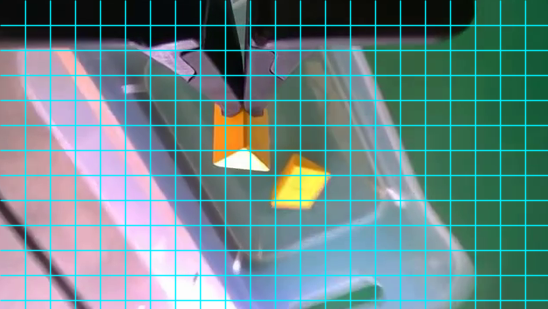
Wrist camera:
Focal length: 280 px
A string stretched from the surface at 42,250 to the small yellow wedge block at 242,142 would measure 25.2 cm.
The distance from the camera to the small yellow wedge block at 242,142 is 10.0 cm.
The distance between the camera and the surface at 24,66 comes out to 19.6 cm.
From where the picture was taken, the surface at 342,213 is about 20.5 cm away.
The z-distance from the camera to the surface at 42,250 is 24.2 cm.
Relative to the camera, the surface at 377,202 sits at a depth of 20.2 cm.
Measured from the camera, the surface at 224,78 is 7.4 cm away.
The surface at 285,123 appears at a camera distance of 19.1 cm.
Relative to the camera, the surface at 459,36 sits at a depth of 17.1 cm.
